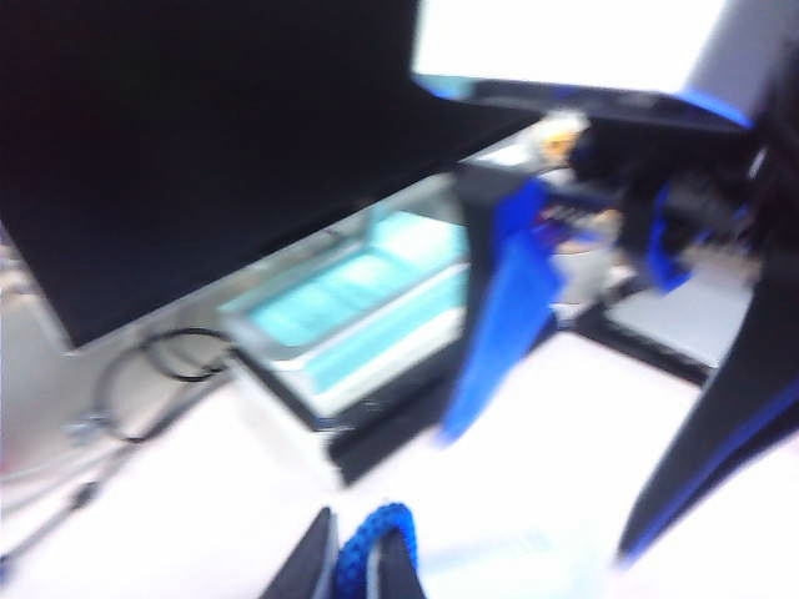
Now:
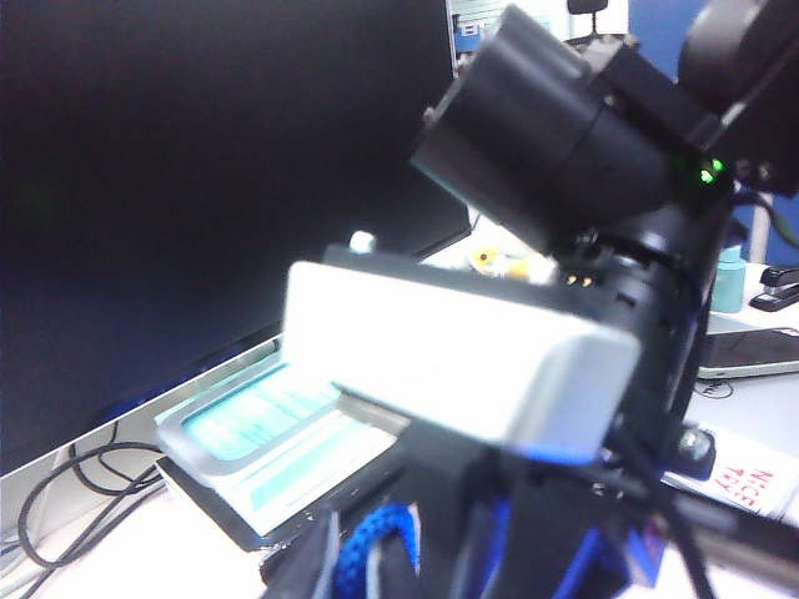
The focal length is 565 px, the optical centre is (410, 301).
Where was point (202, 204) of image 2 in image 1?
[256, 76]
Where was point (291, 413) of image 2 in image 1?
[350, 304]
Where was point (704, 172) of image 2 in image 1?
out of view
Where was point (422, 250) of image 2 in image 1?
[487, 138]
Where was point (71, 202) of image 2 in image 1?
[123, 70]
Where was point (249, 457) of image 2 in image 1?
[310, 343]
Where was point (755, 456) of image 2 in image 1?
out of view
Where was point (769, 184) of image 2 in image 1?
moved
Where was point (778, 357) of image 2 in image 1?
out of view
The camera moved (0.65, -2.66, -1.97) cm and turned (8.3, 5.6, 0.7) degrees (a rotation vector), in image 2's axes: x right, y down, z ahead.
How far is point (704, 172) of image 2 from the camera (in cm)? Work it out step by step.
In image 1: out of view, so can't triangulate
Depth ≈ 18.2 cm
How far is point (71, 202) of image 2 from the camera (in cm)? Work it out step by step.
In image 1: (123, 70)
Lens distortion: small
With the camera's turn undone = (123, 70) rotated by (-8.3, -5.6, -0.7) degrees = (63, 155)
Disparity in y = 155 − 202 = -47 px
Pixels from centre = 155 − 301 = -146 px
Depth = (focal length × move down − pixels from centre × move ahead) ÷ disparity = (565 × (-2.66) − (-146) × (-1.97)) ÷ (-47) = (-1502.9 − 287.62) ÷ (-47) = -1790.52 ÷ (-47) = 38.1 cm
